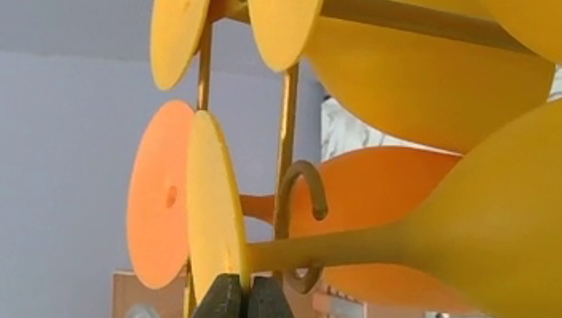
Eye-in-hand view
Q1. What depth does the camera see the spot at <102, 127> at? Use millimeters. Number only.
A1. 877

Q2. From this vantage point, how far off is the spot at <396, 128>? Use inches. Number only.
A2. 12.1

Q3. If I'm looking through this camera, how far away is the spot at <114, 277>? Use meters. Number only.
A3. 0.776

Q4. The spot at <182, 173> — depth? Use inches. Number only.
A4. 11.0

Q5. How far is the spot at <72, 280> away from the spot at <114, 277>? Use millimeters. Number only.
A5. 86

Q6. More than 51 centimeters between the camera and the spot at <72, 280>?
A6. yep

